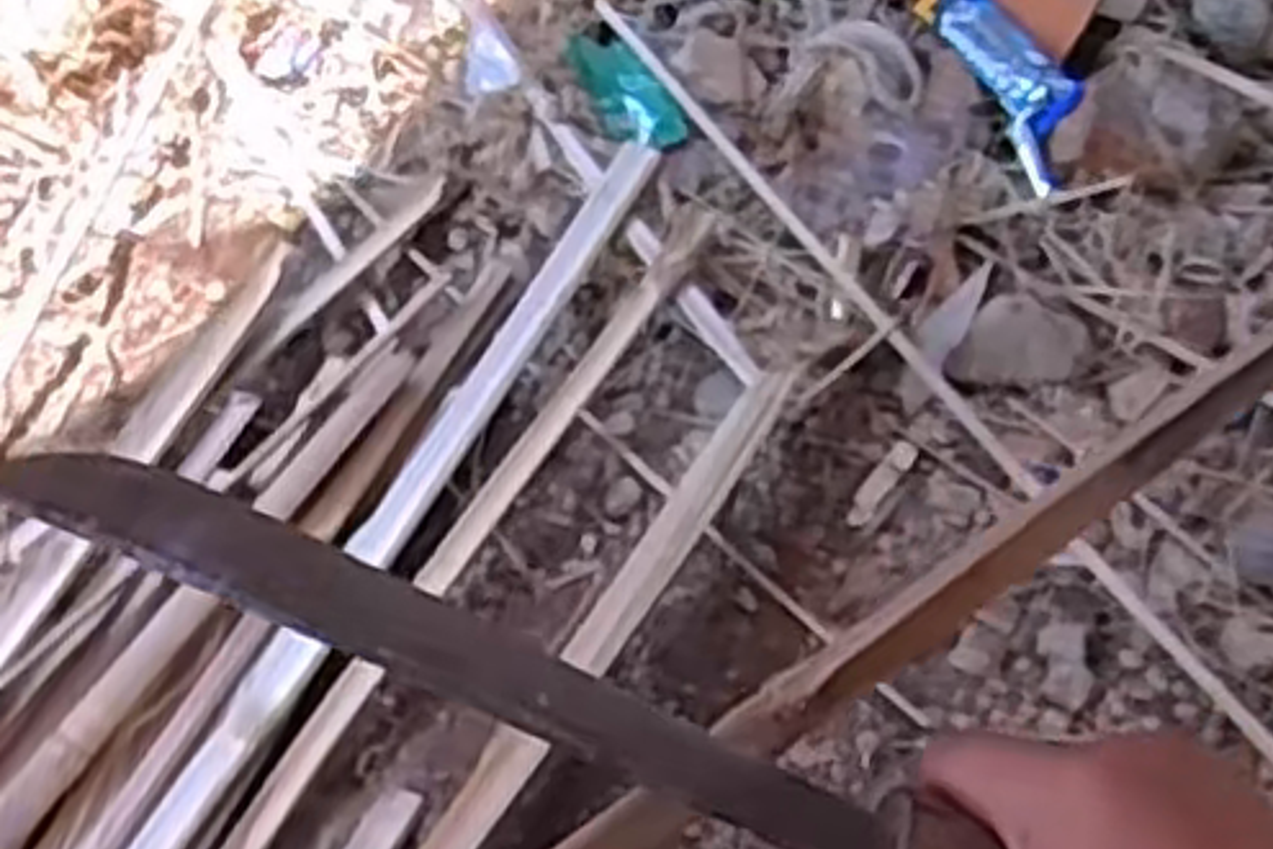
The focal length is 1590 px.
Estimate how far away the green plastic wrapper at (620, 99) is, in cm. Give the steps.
Edge pixels: (571, 38), (669, 150)
True size ~ 10.7 cm
Size in the image = sqrt((669 - 571)**2 + (150 - 38)**2) = 149 px
Distance from the camera = focal length * true size / size in the image = 1590 * 10.7 / 149 = 114.2 cm
